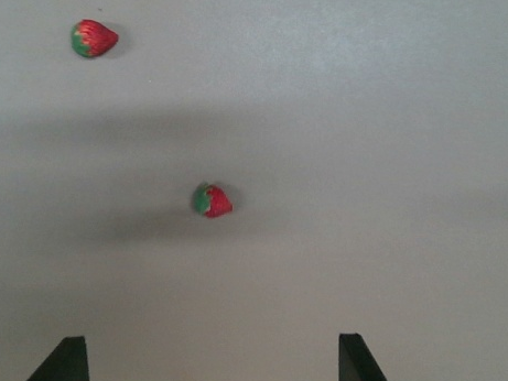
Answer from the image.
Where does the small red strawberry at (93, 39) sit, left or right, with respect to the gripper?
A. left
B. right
A
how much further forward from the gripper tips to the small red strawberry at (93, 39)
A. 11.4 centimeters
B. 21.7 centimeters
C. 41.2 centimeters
B
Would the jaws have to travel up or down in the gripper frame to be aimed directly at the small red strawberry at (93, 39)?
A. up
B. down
A
